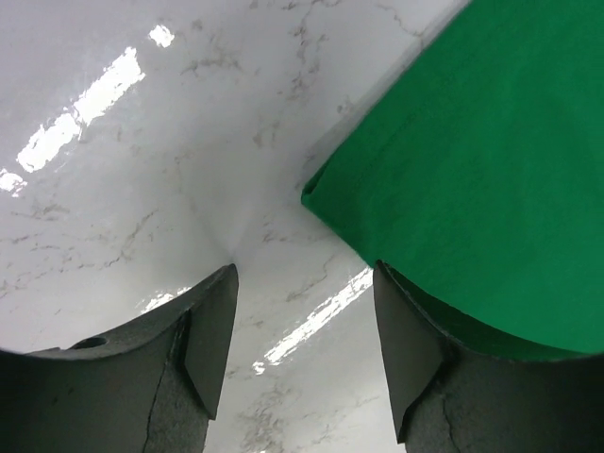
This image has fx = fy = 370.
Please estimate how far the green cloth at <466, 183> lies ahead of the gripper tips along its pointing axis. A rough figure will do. approximately 4 centimeters
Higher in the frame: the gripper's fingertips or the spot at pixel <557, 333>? the gripper's fingertips
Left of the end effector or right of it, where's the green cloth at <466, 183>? right
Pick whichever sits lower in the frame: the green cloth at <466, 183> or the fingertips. the fingertips
